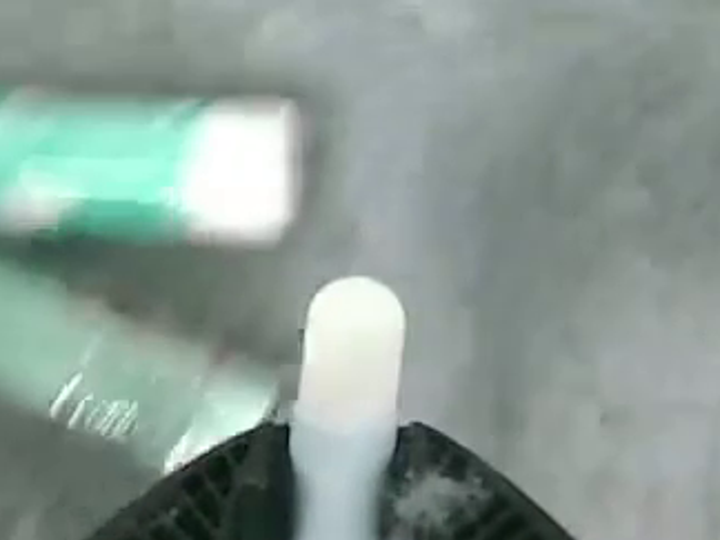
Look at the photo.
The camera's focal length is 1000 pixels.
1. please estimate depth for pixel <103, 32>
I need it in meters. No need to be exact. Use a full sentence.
Pixel <103, 32> appears at a camera distance of 0.17 m.
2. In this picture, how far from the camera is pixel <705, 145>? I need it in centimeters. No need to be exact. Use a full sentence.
From the viewpoint of this photo, pixel <705, 145> is 16 cm away.
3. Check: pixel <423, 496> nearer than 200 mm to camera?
Yes.
